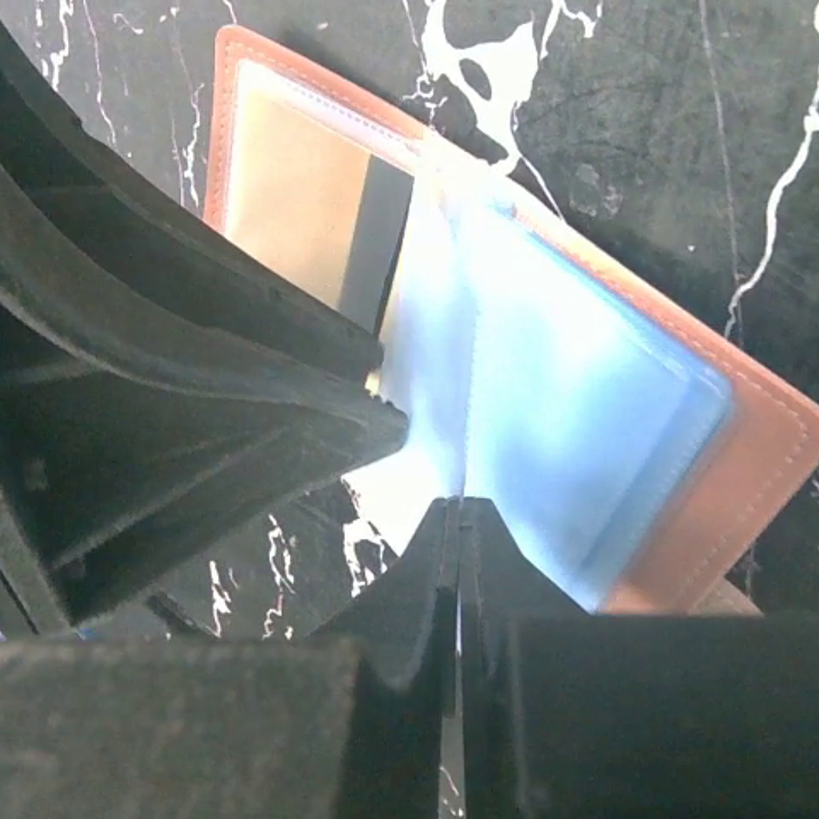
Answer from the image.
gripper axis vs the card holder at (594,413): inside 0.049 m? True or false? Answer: true
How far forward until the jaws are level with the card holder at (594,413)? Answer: approx. 17 mm
